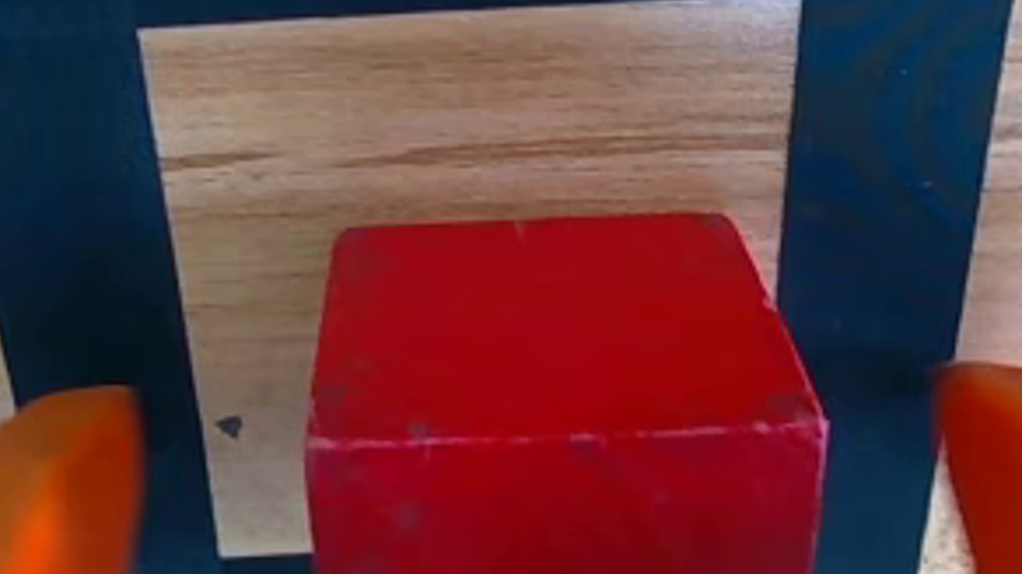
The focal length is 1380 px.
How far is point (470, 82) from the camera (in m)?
0.132
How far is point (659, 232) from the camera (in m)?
0.134
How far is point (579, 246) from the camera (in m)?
0.132
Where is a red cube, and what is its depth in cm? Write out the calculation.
Position in the image: (565, 470)
Edges: (309, 509), (816, 492)
Size in the image = √((816 − 309)² + (509 − 492)²) = 507 px
Physical size ≈ 3.8 cm
Distance from the camera = focal length × physical size ÷ size in the image = 1380 × 3.8 ÷ 507 = 10.3 cm
